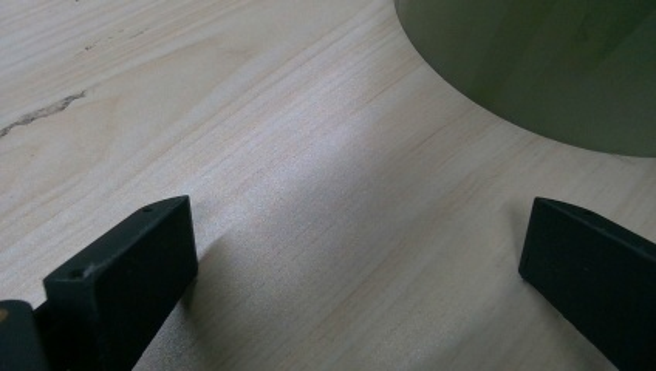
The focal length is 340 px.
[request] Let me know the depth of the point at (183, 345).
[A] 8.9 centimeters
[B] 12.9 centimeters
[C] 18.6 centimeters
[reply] [A]
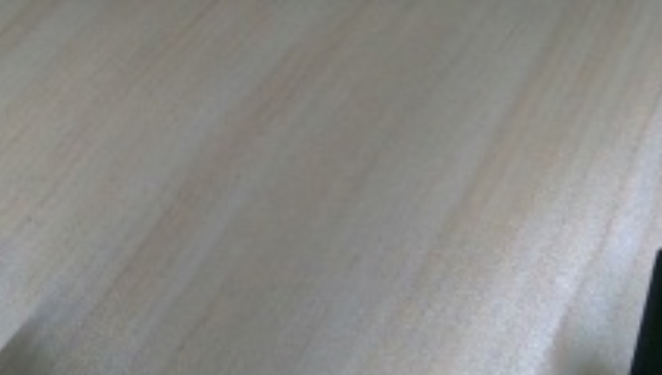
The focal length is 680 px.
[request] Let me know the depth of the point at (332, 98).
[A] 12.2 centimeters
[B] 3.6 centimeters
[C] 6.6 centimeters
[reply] [A]
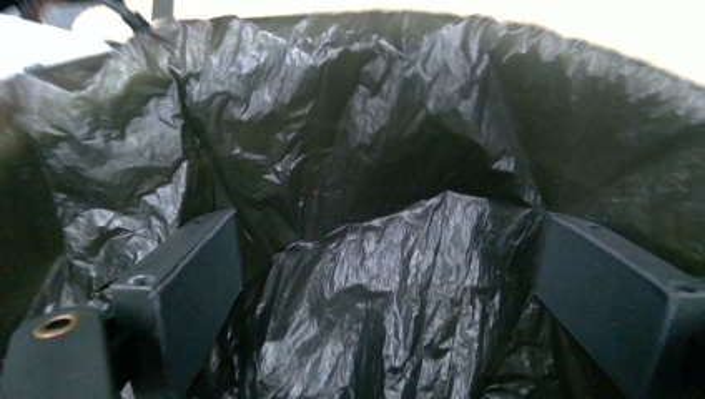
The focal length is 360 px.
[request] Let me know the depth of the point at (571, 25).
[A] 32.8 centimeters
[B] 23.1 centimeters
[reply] [A]
